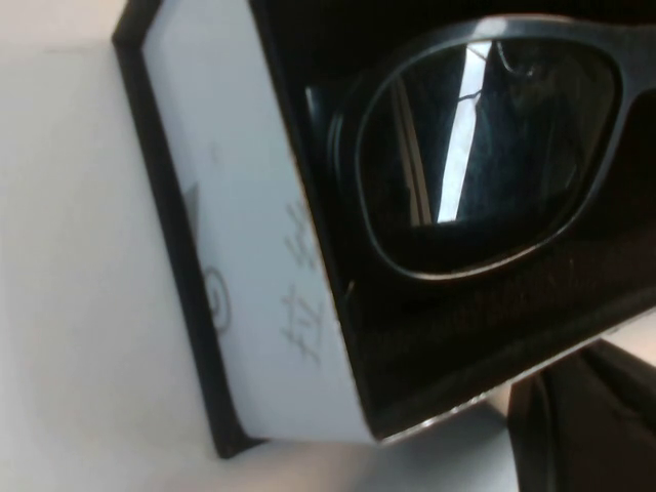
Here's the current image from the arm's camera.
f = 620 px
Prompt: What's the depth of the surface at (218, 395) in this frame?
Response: Around 4.0in.

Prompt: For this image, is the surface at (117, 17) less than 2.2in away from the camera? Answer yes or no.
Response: No.

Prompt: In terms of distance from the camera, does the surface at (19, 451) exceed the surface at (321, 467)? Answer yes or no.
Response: No.

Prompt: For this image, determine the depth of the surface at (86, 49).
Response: The surface at (86, 49) sits about 4.1in away.

